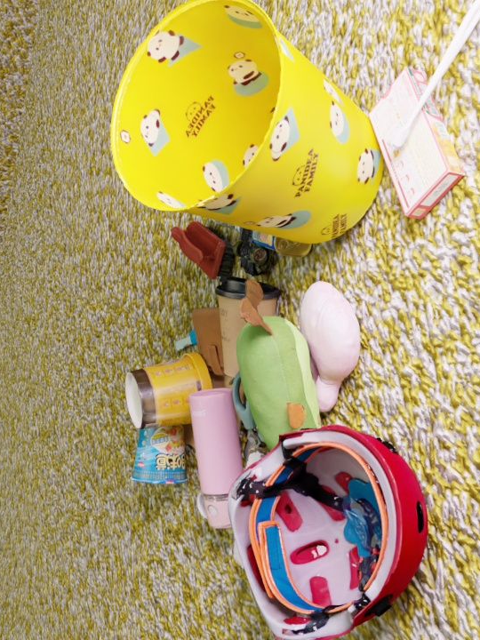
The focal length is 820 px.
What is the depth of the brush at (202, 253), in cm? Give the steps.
Edge pixels: (176, 226), (230, 276)
Real size across the line of sight ≈ 12.0 cm
Size in the image = √((230 − 176)² + (276 − 226)²) = 74 px
Distance from the camera = focal length × real size ÷ size in the image = 820 × 12.0 ÷ 74 = 133.0 cm
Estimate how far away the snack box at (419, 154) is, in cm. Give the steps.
Edge pixels: (390, 85), (437, 203)
Real size across the line of sight ≈ 14.1 cm
Size in the image = √((437 − 390)² + (203 − 85)²) = 127 px
Distance from the camera = focal length × real size ÷ size in the image = 820 × 14.1 ÷ 127 = 91.0 cm
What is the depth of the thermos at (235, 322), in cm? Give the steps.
Edge pixels: (223, 280), (230, 378)
Real size across the line of sight ≈ 14.0 cm
Size in the image = √((230 − 223)² + (378 − 280)²) = 98 px
Distance from the camera = focal length × real size ÷ size in the image = 820 × 14.0 ÷ 98 = 117.1 cm
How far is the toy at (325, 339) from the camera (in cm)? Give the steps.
Edge pixels: (309, 286), (337, 400)
Real size across the line of sight ≈ 14.6 cm
Size in the image = √((337 − 309)² + (400 − 286)²) = 117 px
Distance from the camera = focal length × real size ÷ size in the image = 820 × 14.6 ÷ 117 = 102.3 cm
